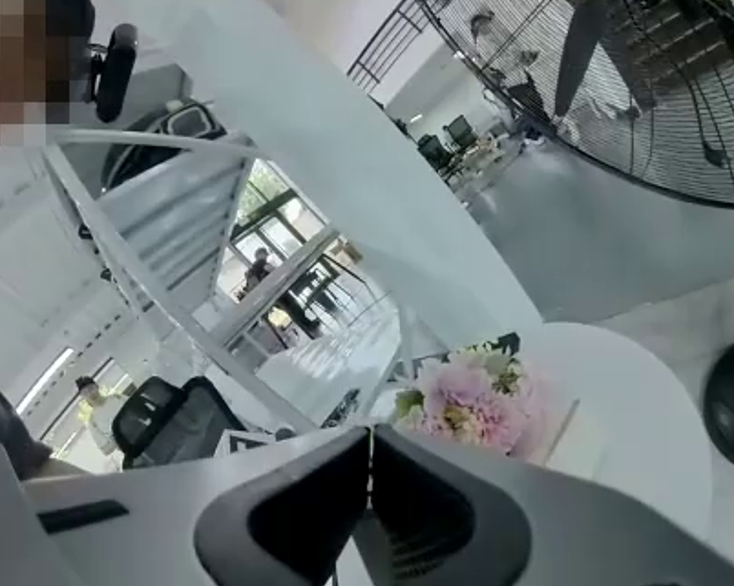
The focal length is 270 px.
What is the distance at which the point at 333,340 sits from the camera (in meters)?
1.477

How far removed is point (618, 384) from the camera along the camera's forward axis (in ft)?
0.738

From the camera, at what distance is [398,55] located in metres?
4.251

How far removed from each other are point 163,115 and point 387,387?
3.350 ft

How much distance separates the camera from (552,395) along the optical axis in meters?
0.205

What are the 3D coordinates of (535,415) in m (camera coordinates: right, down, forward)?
(0.141, 0.104, 0.198)

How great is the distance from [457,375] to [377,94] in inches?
245.37

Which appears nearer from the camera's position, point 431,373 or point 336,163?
point 431,373

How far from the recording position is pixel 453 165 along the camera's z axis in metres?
4.534

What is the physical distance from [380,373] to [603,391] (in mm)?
613

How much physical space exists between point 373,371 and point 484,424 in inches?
26.21

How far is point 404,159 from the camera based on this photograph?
2.234ft

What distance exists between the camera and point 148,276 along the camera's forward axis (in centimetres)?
48.3

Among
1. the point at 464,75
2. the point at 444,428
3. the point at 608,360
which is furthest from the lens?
the point at 464,75

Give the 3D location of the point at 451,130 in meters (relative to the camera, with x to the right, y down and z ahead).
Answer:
(1.541, -3.002, 4.502)

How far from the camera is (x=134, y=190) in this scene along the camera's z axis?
55.6cm

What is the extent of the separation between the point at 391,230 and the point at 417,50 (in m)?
5.605

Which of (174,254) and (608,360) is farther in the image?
(174,254)

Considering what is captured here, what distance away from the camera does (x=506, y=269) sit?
80.5 cm

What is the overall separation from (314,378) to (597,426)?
43.94 inches

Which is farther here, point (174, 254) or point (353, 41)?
point (353, 41)

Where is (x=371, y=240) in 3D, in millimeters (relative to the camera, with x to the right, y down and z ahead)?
(12, -139, 713)

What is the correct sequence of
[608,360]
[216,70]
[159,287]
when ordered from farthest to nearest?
[216,70]
[159,287]
[608,360]
